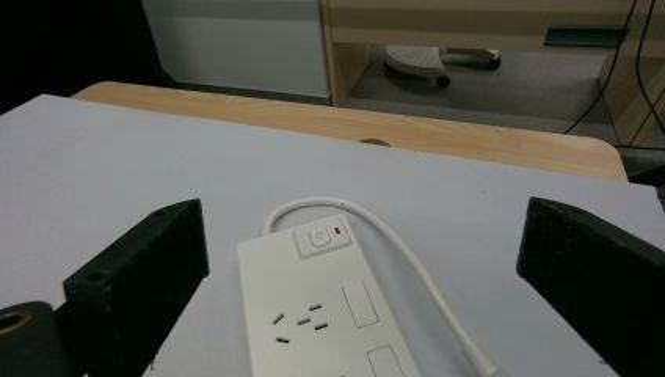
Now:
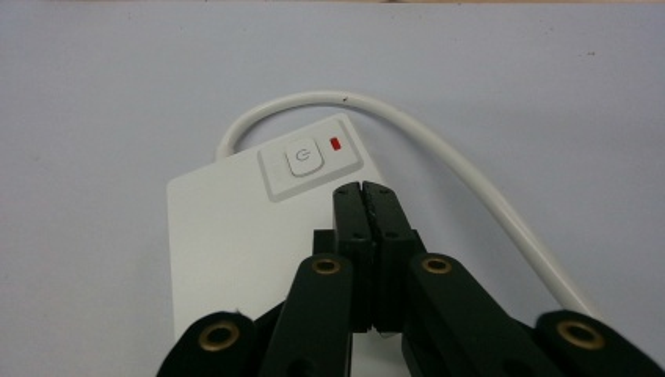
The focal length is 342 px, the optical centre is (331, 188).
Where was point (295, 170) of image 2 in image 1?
[315, 243]
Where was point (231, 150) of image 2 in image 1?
[271, 227]
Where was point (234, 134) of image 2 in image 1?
[273, 218]
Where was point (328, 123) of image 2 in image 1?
[333, 218]
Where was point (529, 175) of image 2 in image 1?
[443, 257]
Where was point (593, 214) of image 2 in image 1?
[473, 280]
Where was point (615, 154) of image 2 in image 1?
[489, 249]
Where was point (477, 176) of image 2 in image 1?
[411, 254]
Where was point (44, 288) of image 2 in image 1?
hidden
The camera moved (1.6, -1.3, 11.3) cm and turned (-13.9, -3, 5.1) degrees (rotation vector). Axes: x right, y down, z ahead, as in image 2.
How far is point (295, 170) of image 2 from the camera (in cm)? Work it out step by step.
Same point in image 1: (315, 243)
Lens distortion: small
With the camera's turn undone = (315, 243) rotated by (13.9, 3, -5.1) degrees = (334, 160)
Disparity in x = 334 - 295 = 39 px
Pixels from centre = 334 - 331 = 3 px
Depth = (focal length × move right - pixels from centre × move ahead) / disparity = (342 × 1.6 - 3 × 11.3) / 39 = (547.2 - 33.9) / 39 = 513.3 / 39 = 13.2 cm
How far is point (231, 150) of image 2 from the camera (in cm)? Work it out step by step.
Same point in image 1: (271, 227)
Lens distortion: small
With the camera's turn undone = (271, 227) rotated by (13.9, 3, -5.1) degrees = (289, 148)
Disparity in x = 289 - 231 = 58 px
Pixels from centre = 289 - 331 = -42 px
Depth = (focal length × move right - pixels from centre × move ahead) / disparity = (342 × 1.6 - (-42) × 11.3) / 58 = (547.2 - (-474.6)) / 58 = 1021.8 / 58 = 17.6 cm
